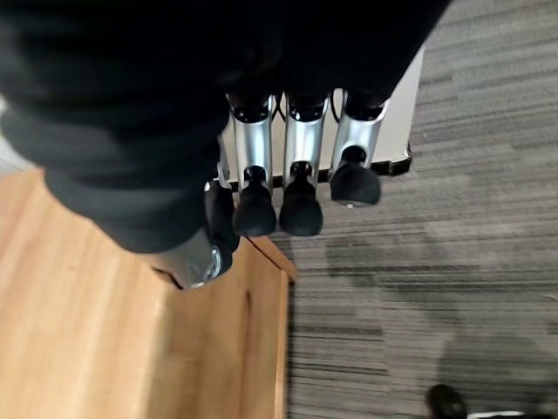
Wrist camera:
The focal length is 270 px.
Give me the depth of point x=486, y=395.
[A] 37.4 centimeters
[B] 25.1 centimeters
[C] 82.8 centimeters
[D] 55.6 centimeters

D

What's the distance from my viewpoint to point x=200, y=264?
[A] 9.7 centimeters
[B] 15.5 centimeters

A

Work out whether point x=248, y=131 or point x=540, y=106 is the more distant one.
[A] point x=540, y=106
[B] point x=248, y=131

A

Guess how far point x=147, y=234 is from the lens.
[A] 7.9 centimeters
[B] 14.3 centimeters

A

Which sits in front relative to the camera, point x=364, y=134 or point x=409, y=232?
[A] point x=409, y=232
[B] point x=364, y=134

B

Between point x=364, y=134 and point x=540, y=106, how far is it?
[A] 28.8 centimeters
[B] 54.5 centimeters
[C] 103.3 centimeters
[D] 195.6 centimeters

C

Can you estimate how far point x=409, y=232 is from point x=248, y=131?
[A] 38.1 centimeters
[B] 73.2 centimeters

B

